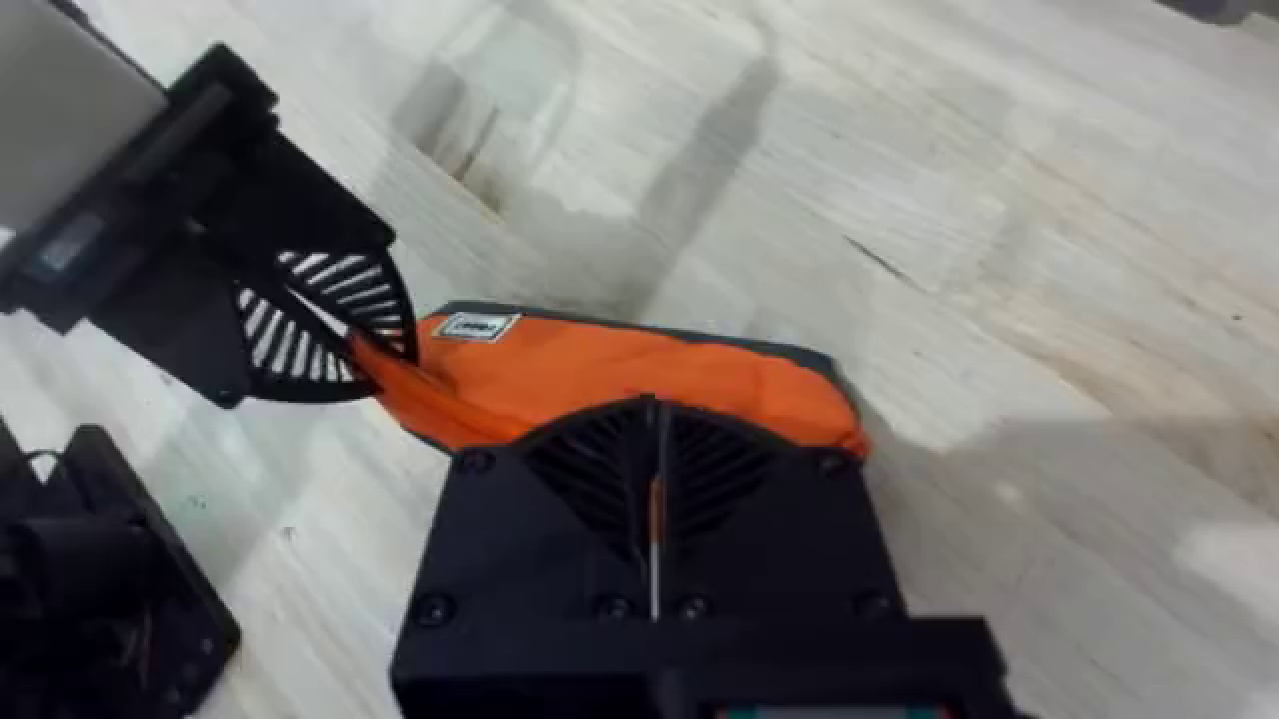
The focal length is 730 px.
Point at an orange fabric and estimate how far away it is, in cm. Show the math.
Position in the image: (486, 390)
Edge pixels: (373, 380), (835, 389)
Apparent span = √((835 − 373)² + (389 − 380)²) = 462 px
Physical span ≈ 17.7 cm
Distance from the camera = focal length × physical span ÷ apparent span = 730 × 17.7 ÷ 462 = 28.0 cm
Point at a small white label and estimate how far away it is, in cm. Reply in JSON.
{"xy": [468, 326], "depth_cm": 32.7}
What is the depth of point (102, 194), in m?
0.209
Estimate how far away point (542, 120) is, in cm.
38.4
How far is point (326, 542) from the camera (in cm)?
41.0
